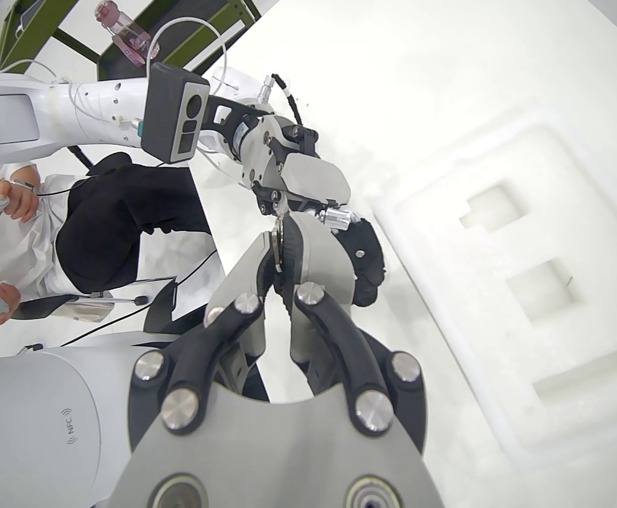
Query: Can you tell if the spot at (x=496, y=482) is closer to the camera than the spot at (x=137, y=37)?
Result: Yes.
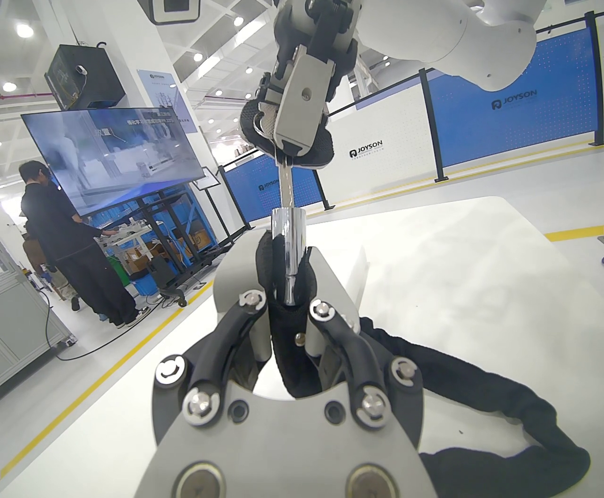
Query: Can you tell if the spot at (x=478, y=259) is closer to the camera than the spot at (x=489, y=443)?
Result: No.
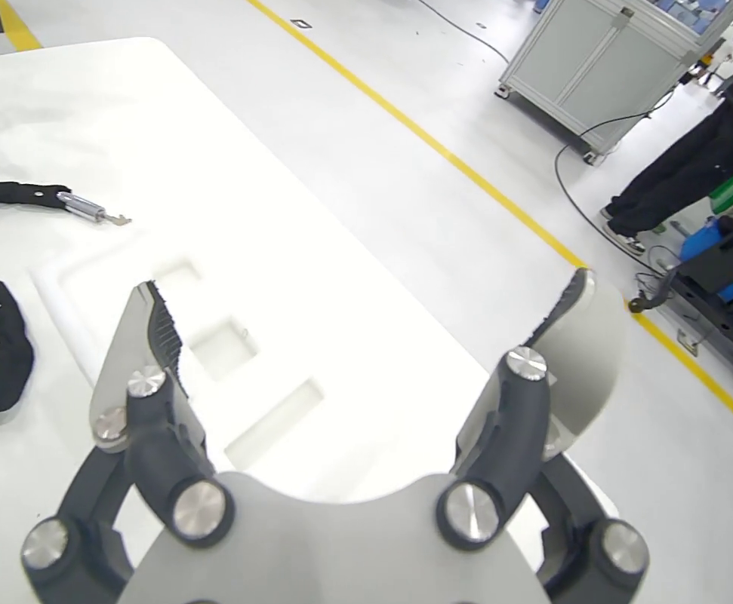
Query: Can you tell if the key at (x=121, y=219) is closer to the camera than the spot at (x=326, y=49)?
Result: Yes.
